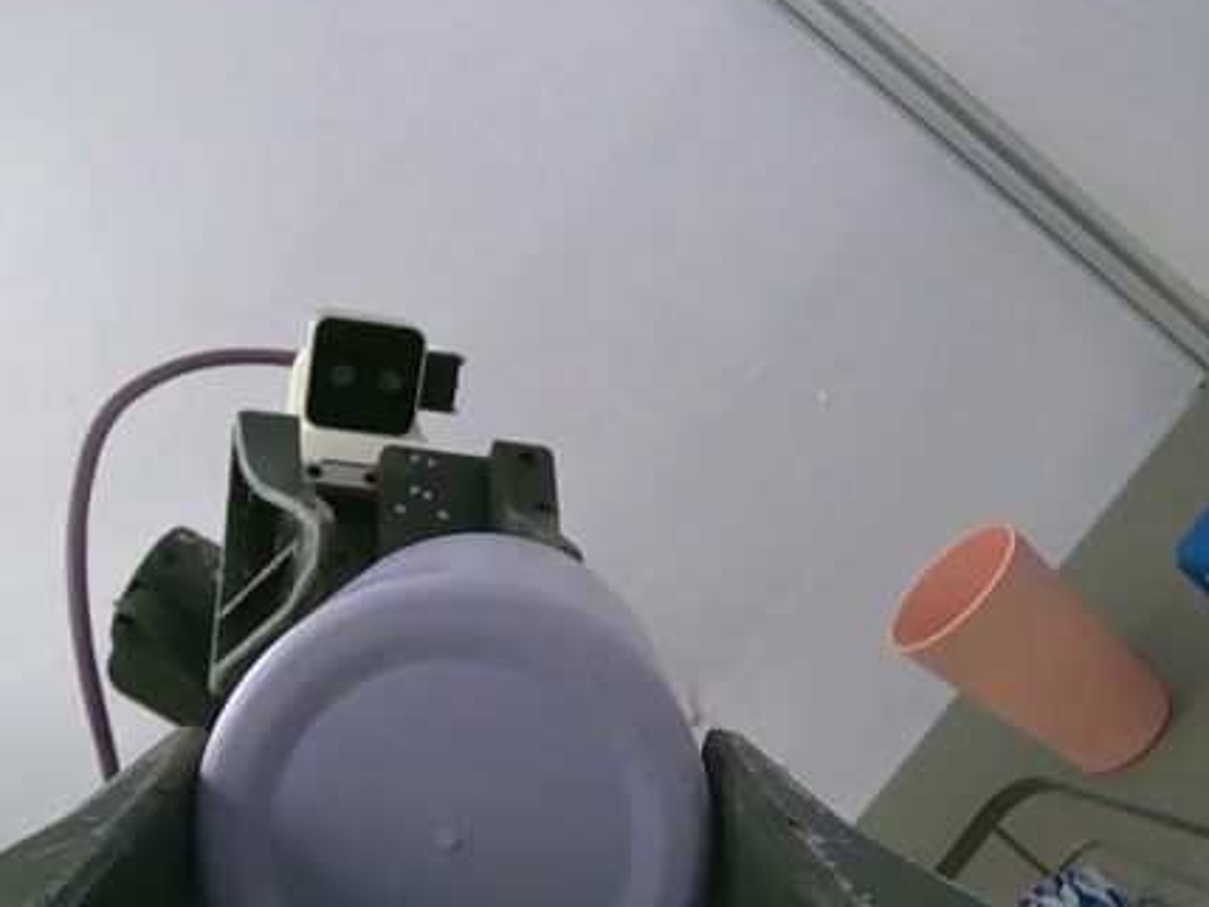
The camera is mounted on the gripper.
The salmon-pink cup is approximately 73 millimeters in width.
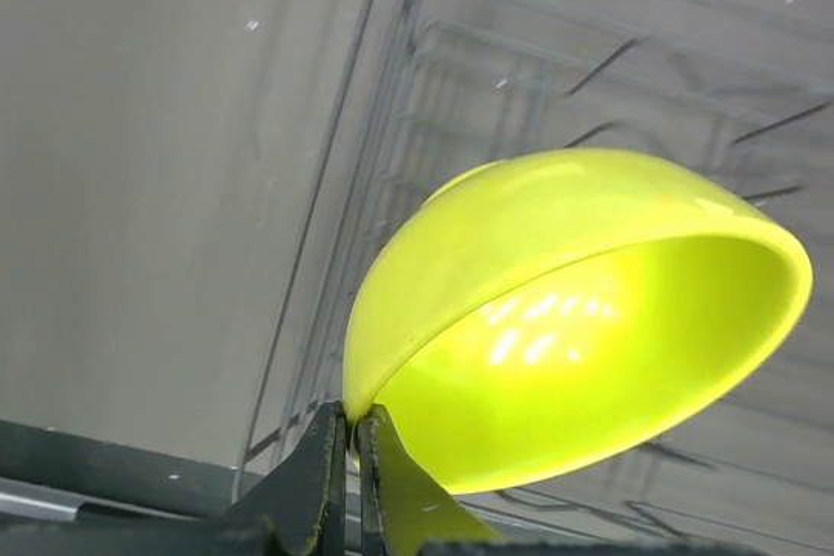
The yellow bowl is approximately 91 millimeters in width.
